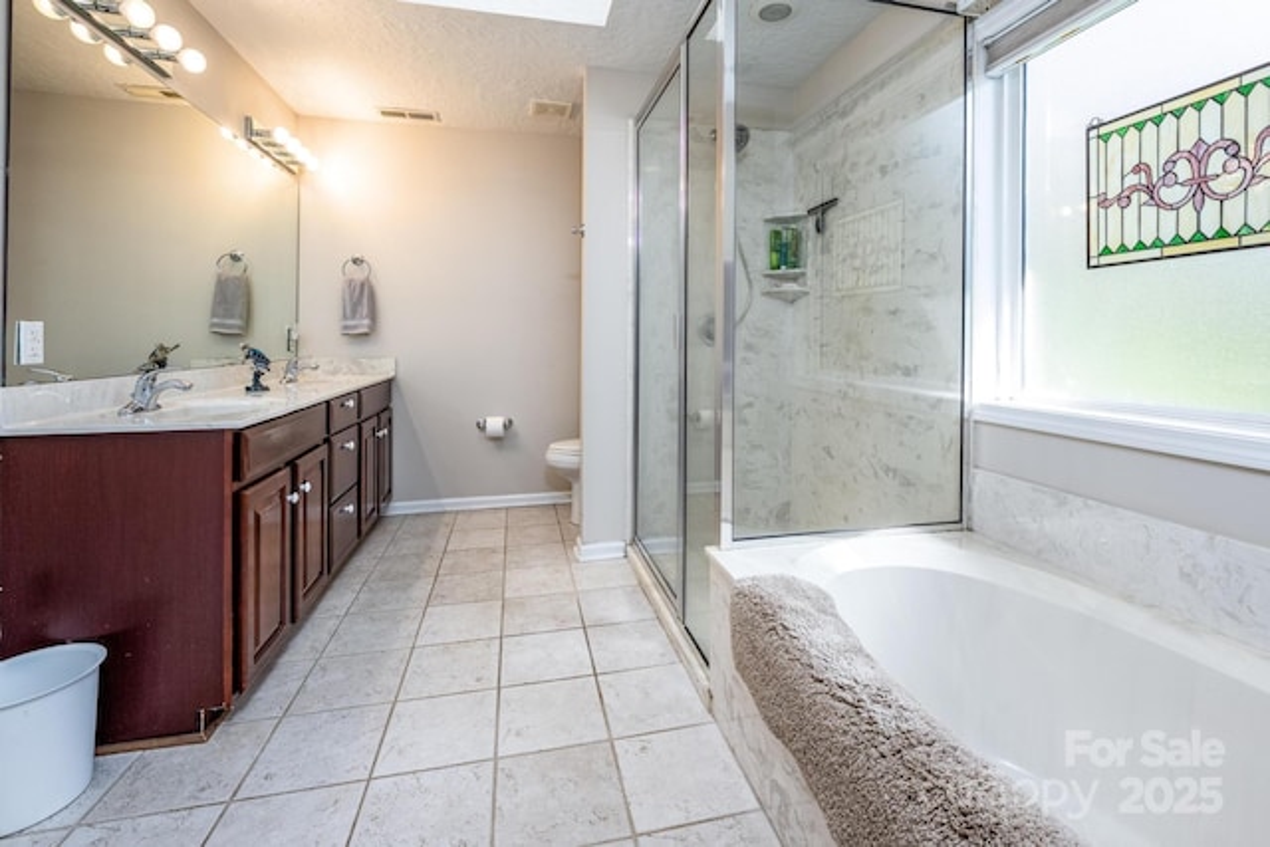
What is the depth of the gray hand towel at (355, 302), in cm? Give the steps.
Edges: (357, 276), (357, 336)
Real size ≈ 35.1 cm
Apparent size = 336 - 276 = 60 px
Focal length ≈ 590 px
Distance from the camera = focal length · real size / apparent size = 590 · 35.1 / 60 = 345.1 cm
